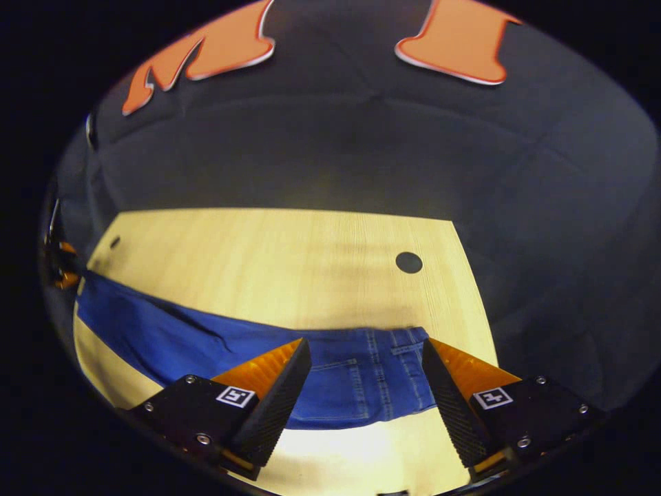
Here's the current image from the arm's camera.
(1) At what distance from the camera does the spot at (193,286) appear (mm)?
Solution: Approx. 367 mm.
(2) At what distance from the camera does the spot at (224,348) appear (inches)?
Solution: Approx. 11.8 in.
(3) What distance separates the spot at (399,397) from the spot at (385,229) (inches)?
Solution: Approx. 15.1 in.
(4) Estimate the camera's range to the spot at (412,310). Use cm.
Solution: Approx. 35.0 cm.
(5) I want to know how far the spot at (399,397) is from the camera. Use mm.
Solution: Approx. 242 mm.
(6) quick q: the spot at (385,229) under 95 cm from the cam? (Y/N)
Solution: Y.
